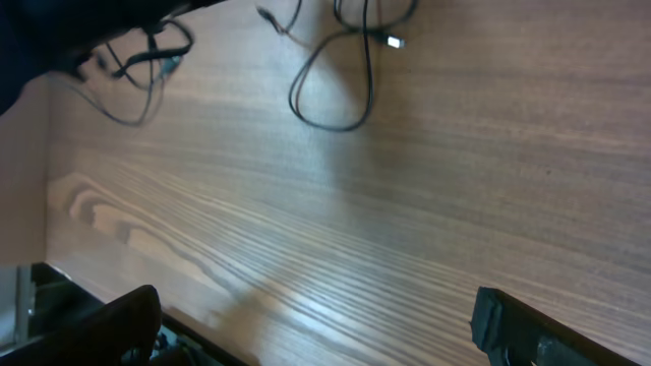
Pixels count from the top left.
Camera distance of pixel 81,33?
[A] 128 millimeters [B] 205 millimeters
[B] 205 millimeters

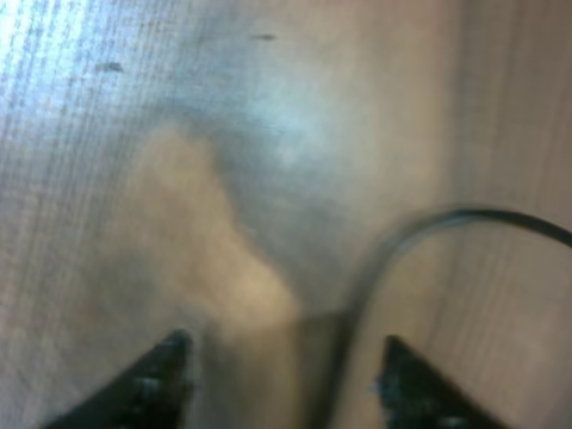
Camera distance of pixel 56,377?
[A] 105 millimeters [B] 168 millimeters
[A] 105 millimeters

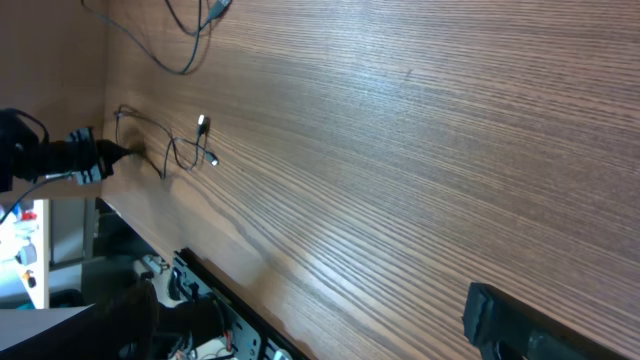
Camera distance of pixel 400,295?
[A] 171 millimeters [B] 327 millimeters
[B] 327 millimeters

